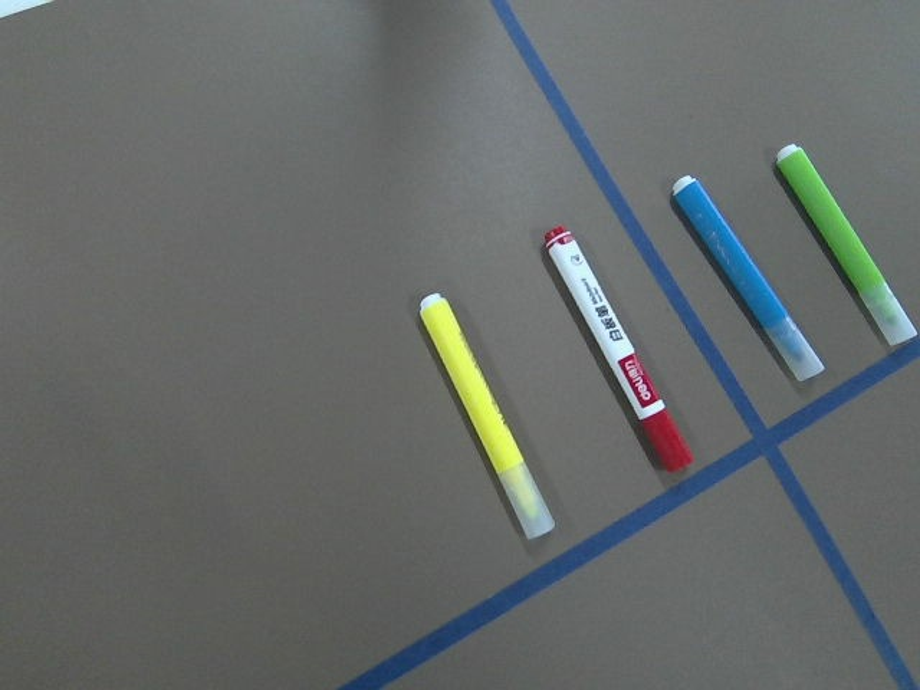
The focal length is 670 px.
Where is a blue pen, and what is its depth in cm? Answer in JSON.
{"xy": [692, 197], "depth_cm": 38.6}
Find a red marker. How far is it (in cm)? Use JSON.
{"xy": [663, 431], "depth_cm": 34.9}
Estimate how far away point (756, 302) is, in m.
0.377
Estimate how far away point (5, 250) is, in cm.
33.7
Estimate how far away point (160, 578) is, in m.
0.311
